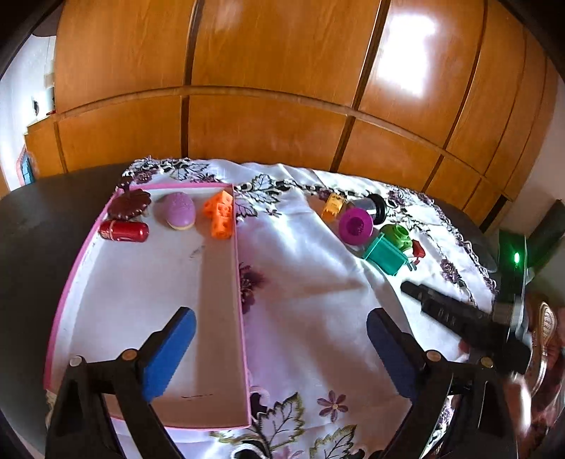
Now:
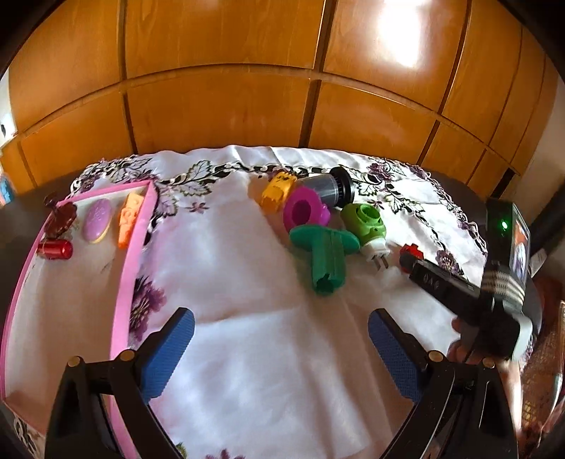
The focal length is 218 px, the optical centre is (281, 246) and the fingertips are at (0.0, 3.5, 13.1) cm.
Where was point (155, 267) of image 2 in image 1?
[249, 255]
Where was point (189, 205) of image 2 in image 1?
[264, 210]
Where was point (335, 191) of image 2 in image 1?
[375, 212]
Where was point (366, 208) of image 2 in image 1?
[399, 227]
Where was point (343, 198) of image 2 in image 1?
[378, 218]
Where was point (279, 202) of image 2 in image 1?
[336, 216]
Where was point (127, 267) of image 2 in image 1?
[235, 252]
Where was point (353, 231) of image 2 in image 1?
[393, 244]
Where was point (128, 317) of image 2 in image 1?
[237, 292]
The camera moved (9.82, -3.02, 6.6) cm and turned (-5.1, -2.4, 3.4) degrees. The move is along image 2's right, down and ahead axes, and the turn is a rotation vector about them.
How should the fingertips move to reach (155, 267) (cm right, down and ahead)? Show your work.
Match in image 1: (249, 255)
Lens distortion: too large to triangulate
Depth ≈ 18.9 cm
Right of the camera ≈ -12.5 cm
Down from the camera ≈ 2.1 cm
From the fingertips = (right, down, depth) - fingertips = (-12.5, 2.1, 18.9) - (0.0, 3.5, 13.1) = (-12.5, -1.4, 5.8) cm
Between the fingers? no
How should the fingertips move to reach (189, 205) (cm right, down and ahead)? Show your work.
Match in image 1: (264, 210)
Lens distortion: too large to triangulate
Depth ≈ 24.7 cm
Right of the camera ≈ -11.2 cm
Down from the camera ≈ -5.0 cm
From the fingertips = (right, down, depth) - fingertips = (-11.2, -5.0, 24.7) - (0.0, 3.5, 13.1) = (-11.2, -8.5, 11.6) cm
Between the fingers? no
